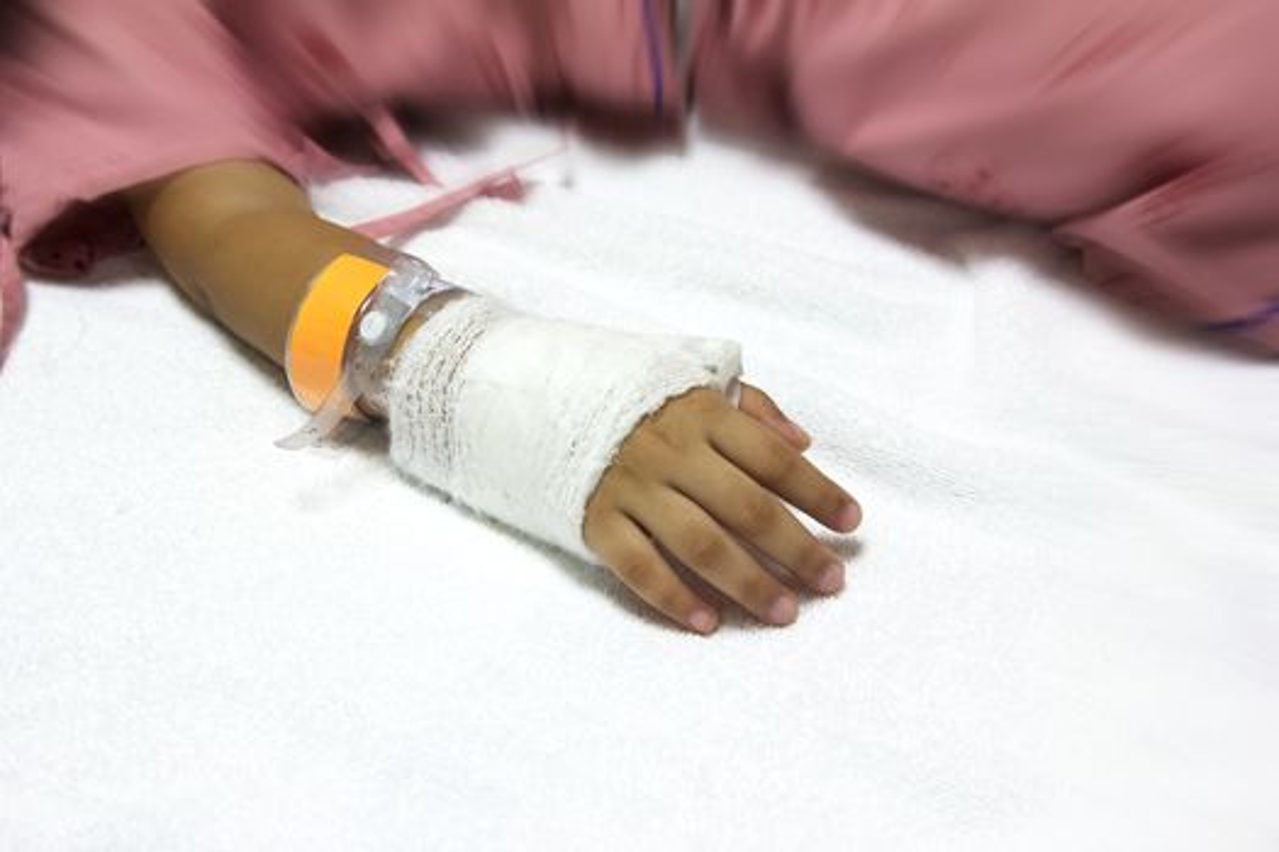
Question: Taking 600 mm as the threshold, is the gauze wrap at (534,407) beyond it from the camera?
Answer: no

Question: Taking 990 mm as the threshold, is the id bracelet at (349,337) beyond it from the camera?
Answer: no

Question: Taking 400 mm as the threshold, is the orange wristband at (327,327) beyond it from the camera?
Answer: yes

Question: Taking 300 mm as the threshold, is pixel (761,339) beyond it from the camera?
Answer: yes

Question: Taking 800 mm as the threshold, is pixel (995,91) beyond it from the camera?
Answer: no

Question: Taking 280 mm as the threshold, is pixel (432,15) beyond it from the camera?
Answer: yes

